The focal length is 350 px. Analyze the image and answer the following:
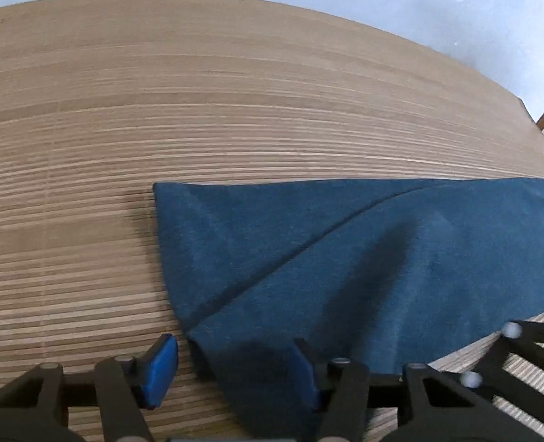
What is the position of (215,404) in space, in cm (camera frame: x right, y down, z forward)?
(-2.5, 8.4, 14.2)

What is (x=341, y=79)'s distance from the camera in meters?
0.376

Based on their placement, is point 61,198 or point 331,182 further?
point 331,182

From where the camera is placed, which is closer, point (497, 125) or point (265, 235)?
point (265, 235)

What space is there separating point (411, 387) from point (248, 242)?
0.434 ft

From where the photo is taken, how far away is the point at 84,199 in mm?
184

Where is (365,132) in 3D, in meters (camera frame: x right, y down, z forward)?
(0.090, -0.086, 0.318)

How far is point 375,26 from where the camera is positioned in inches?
23.80

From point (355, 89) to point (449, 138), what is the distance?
13.6cm

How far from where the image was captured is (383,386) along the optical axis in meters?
0.089

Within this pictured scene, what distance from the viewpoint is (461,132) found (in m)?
0.420

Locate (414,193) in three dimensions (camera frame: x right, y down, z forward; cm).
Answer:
(12.1, -2.5, 27.5)

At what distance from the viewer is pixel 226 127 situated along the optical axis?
258mm

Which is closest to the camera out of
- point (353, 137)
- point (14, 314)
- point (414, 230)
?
point (14, 314)

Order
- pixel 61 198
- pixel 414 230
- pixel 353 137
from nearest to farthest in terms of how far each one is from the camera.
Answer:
pixel 61 198 < pixel 414 230 < pixel 353 137

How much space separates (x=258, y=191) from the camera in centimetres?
22.3

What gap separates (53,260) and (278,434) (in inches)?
5.63

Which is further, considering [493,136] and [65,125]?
[493,136]

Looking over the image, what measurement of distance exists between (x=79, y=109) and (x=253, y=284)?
0.620 feet

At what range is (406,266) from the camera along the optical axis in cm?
21.7

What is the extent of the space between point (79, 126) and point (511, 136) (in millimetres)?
688

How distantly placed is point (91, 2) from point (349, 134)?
386mm

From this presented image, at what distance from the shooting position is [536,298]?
26.9 cm
